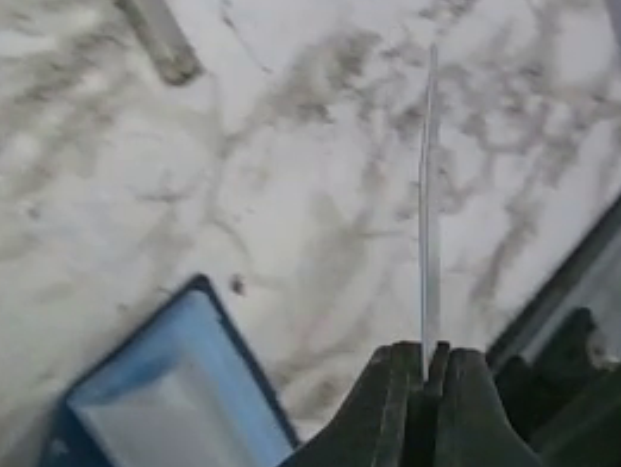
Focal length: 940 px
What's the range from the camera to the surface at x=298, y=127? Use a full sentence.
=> The depth of the surface at x=298, y=127 is 0.471 m.
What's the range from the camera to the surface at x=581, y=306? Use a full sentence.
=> The depth of the surface at x=581, y=306 is 0.668 m.
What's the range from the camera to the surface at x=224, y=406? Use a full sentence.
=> The depth of the surface at x=224, y=406 is 0.413 m.
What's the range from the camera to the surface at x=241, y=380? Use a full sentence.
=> The depth of the surface at x=241, y=380 is 0.425 m.
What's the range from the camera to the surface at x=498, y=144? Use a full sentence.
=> The depth of the surface at x=498, y=144 is 0.606 m.
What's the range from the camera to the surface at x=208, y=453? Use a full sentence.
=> The depth of the surface at x=208, y=453 is 0.393 m.
